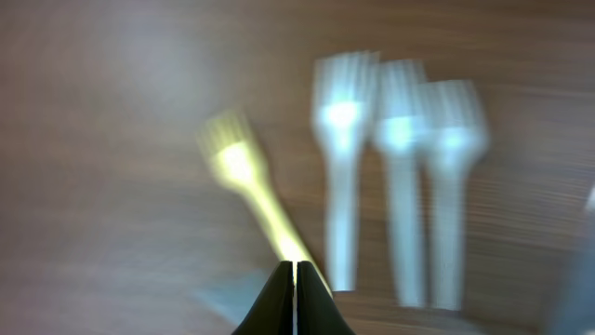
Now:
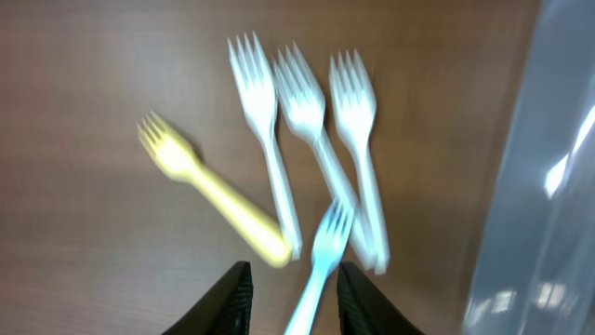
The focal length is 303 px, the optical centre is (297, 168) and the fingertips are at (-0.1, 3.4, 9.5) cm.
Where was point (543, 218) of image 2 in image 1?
out of view
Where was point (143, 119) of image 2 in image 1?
[219, 123]
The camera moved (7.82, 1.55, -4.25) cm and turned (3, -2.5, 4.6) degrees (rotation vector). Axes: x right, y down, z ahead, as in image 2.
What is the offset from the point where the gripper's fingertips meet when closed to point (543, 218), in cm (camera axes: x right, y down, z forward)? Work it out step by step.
Match in image 1: out of view, so can't triangulate
Estimated depth ≈ 23.8 cm
Right of the camera ≈ 19.6 cm
Down from the camera ≈ 4.0 cm
Offset = (right, down, depth) - fingertips = (19.6, 4.0, 23.8) - (-0.1, 3.4, 9.5) = (19.7, 0.6, 14.3) cm
Would the fingertips close on that exact spot? no
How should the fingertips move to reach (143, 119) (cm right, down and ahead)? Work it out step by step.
Match in image 1: (219, 123)
Lens distortion: small
Corrected for the turn = (219, 123) rotated by (-3, 2.5, -4.6) degrees = (231, 145)
Parallax in x = 231 - 143 = 88 px
Pixels from centre = 231 - 297 = -66 px
Depth = (focal length * move right - pixels from centre * move ahead) / parallax = (303 * 7.82 - (-66) * (-4.25)) / 88 = (2369.46 - 280.5) / 88 = 2088.96 / 88 = 23.7 cm
Right of the camera = (x - centre x) * depth / focal length = (143 - 297) * 23.7 / 303 = -12.0 cm
Down from the camera = (y - centre y) * depth / focal length = (119 - 168) * 23.7 / 303 = -3.8 cm
Offset = (right, down, depth) - fingertips = (-12.0, -3.8, 23.7) - (-0.1, 3.4, 9.5) = (-11.9, -7.2, 14.2) cm
Would the fingertips close on that exact spot? no
